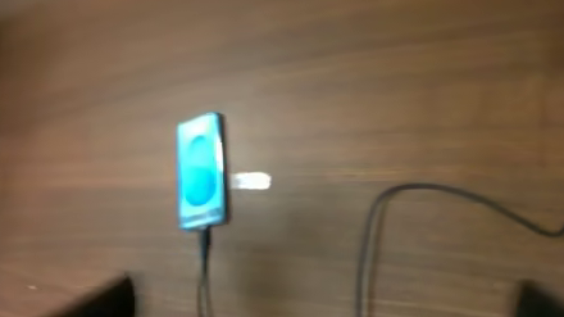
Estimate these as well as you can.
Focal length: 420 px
In camera coordinates, pixel x=524, y=188 has a depth of 35 centimeters.
The z-distance from the camera to pixel x=109, y=144 is 66 centimeters.
The distance from the camera to pixel x=339, y=311 exceeds that to pixel x=499, y=249 by 6 centimeters.
The 3D distance between pixel x=499, y=249 and pixel x=398, y=154 comes to 13 centimeters.
The vector from pixel x=339, y=311 to pixel x=109, y=144 has a length of 44 centimeters.
The estimated depth of pixel x=392, y=90 from the camera is 44 centimeters.
